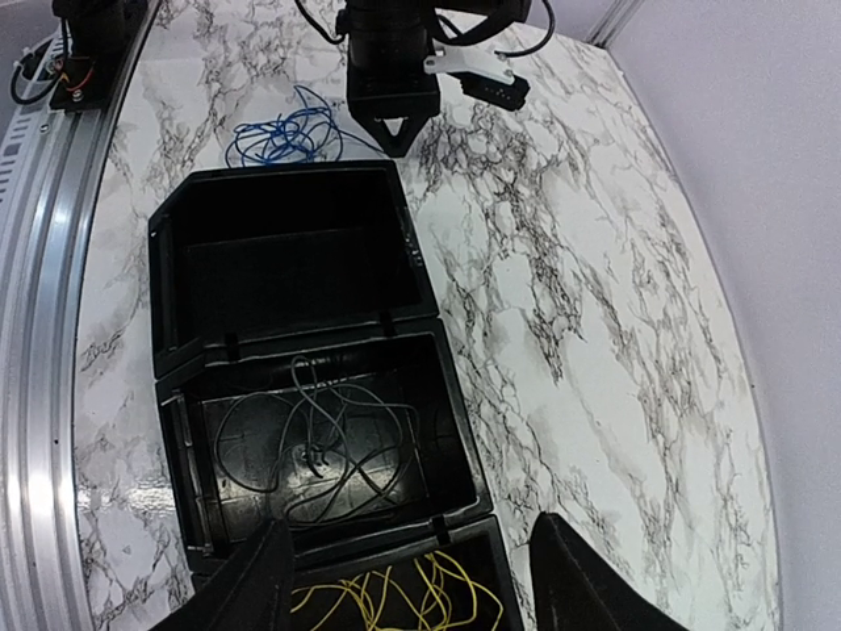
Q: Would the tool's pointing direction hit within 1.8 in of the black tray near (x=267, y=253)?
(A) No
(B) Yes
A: (A) No
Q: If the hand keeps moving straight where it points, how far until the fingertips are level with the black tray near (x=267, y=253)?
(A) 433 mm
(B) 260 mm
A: (B) 260 mm
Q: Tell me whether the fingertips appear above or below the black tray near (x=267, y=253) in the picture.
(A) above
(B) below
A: (B) below
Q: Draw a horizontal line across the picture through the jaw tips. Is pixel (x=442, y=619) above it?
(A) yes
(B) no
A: (B) no
